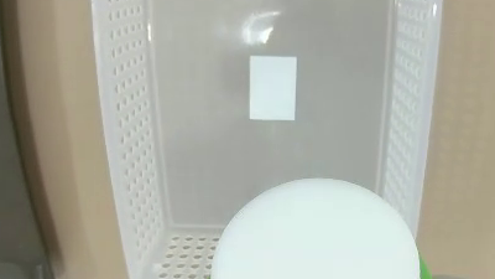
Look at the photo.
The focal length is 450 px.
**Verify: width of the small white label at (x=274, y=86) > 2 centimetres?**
yes

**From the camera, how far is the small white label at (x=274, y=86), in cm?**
The small white label at (x=274, y=86) sits about 34.0 centimetres away.

